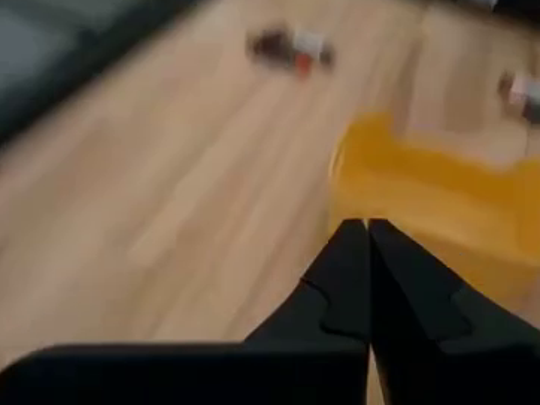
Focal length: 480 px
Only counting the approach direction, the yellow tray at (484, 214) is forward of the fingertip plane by 0.239 m.
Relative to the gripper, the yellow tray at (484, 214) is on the right.
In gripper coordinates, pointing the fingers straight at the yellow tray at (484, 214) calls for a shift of 0.116 m to the right and 0.112 m down.
